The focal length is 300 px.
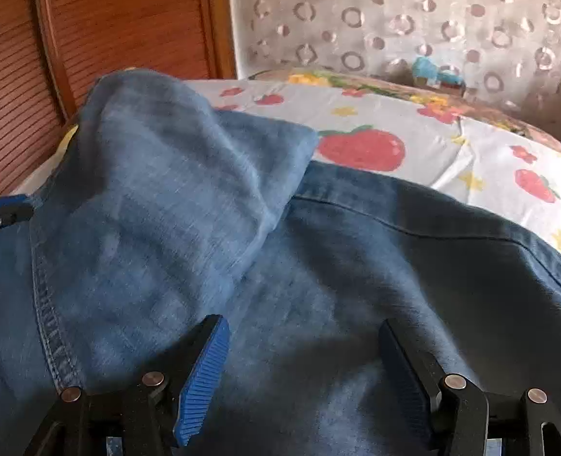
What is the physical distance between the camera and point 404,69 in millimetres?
1614

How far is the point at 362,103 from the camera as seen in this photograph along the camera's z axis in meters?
0.313

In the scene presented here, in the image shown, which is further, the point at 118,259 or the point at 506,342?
the point at 118,259

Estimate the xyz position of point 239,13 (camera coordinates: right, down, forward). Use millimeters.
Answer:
(-332, -1584, 1772)

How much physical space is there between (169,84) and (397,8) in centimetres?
186.2

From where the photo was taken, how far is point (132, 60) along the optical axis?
31.14 inches

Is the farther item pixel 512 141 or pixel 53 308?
pixel 512 141

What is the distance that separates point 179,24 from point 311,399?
48.87 inches

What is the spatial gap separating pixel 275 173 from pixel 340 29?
1.950m

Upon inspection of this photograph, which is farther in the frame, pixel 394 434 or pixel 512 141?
pixel 512 141

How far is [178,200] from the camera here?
0.476 ft

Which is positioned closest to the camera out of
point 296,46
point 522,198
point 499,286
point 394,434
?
point 394,434

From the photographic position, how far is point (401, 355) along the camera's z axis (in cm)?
8.4

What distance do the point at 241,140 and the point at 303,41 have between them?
2.010 metres

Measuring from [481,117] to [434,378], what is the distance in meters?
1.256

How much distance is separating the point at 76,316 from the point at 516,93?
83.82 inches

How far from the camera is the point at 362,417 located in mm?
94

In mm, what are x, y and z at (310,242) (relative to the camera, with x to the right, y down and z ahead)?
(16, 7, 157)

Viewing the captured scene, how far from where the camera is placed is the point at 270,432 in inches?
3.60

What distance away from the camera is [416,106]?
0.305 meters

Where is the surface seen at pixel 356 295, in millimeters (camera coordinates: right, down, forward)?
(35, 31, 132)

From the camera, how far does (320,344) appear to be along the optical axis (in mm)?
118

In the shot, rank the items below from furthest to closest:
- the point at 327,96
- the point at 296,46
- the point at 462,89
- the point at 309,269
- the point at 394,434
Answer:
1. the point at 296,46
2. the point at 462,89
3. the point at 327,96
4. the point at 309,269
5. the point at 394,434
